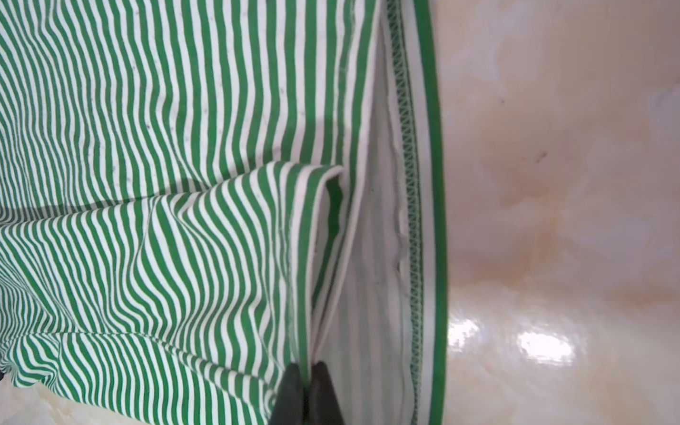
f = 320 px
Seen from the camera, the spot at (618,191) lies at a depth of 11 centimetres.
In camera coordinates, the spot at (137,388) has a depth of 21 centimetres.
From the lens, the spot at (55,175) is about 19 centimetres away.
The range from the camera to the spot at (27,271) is 22 centimetres.
